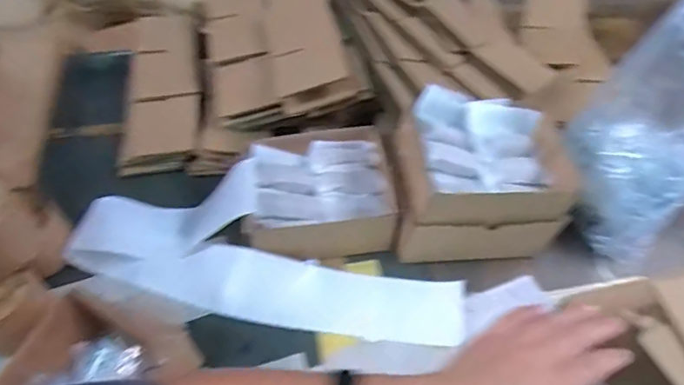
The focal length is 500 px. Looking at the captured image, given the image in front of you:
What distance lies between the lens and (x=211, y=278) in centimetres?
61.6

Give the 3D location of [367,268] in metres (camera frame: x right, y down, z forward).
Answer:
(0.034, 0.099, 0.653)

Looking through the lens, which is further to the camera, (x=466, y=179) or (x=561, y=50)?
(x=561, y=50)

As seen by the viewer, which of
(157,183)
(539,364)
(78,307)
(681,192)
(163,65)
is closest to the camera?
(539,364)

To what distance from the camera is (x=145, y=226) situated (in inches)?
27.25

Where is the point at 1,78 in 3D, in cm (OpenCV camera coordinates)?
(-57.2, -19.1, 84.1)

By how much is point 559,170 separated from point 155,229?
0.54m

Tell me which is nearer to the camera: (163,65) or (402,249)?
(402,249)

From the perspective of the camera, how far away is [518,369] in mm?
357

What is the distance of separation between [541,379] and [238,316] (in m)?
0.37

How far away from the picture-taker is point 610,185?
64.8 cm

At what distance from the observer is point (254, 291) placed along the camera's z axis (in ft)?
2.03

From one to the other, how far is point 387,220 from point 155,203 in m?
0.34

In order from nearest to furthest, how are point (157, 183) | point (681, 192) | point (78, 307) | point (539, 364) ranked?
point (539, 364), point (78, 307), point (681, 192), point (157, 183)

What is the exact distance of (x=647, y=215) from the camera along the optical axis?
64.4cm

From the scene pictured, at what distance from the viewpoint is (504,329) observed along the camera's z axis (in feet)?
1.26

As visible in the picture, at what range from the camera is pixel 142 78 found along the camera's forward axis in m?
0.80

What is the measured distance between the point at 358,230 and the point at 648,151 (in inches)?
14.88

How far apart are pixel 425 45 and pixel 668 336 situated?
470 mm

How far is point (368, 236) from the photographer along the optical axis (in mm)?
637

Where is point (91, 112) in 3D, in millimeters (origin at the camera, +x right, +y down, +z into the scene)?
(-452, -145, 905)

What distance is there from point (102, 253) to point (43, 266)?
6.9 centimetres

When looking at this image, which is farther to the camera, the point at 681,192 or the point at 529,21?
the point at 529,21
